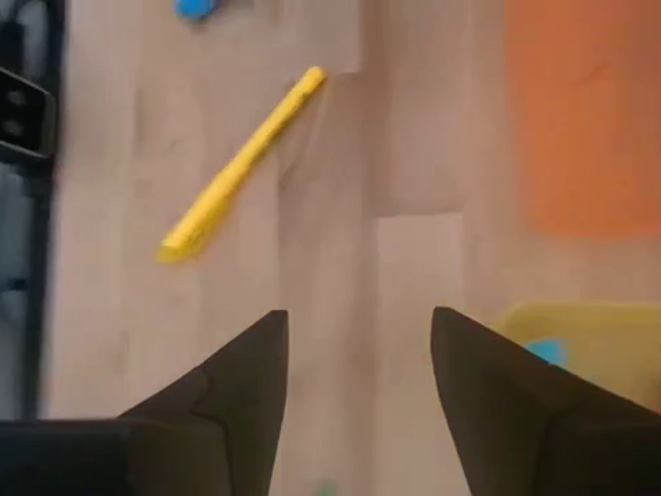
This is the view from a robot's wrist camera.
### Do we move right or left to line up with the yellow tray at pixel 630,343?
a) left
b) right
b

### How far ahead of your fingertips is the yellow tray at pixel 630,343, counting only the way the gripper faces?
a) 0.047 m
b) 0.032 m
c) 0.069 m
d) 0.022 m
c

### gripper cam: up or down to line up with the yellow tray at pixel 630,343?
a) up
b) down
b

